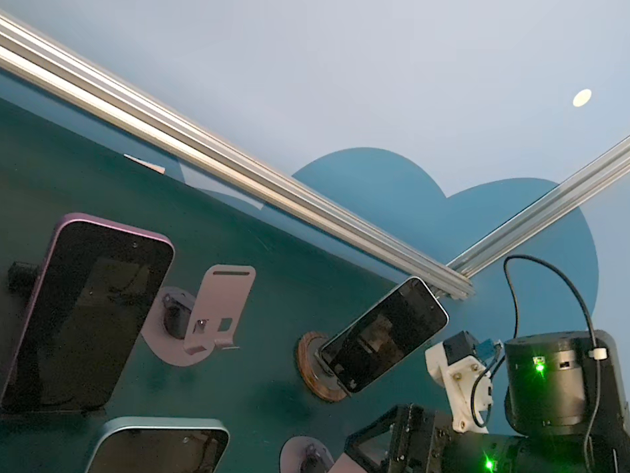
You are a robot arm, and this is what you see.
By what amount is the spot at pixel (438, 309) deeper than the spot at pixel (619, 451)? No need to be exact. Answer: 24 centimeters
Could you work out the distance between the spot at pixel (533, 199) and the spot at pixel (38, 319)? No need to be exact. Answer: 73 centimeters
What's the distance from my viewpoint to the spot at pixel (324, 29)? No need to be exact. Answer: 49 centimeters
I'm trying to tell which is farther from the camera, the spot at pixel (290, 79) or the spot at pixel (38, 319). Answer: The spot at pixel (290, 79)
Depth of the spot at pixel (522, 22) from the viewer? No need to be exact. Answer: 53 centimeters
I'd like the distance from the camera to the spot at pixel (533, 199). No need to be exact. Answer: 76 centimeters
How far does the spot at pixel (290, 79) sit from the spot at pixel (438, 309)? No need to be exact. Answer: 29 centimeters
